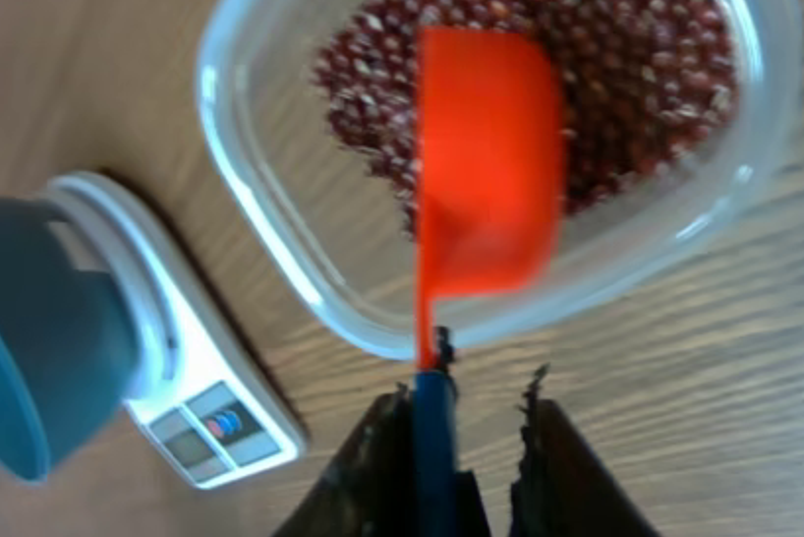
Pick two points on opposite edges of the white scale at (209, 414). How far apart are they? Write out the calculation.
Physical size ≈ 21.6 cm
Edges: (53, 180), (250, 474)
Size in the image = sqrt((250 - 53)^2 + (474 - 180)^2) = 354 px
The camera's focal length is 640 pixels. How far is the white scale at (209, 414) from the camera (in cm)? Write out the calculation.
Distance = focal length * physical size / size in the image = 640 * 21.6 / 354 = 39.1 cm
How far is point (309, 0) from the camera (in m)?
0.18
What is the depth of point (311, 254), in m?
0.20
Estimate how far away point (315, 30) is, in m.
0.20
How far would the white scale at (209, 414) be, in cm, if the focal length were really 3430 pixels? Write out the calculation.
Distance = focal length * physical size / size in the image = 3430 * 21.6 / 354 = 209.3 cm
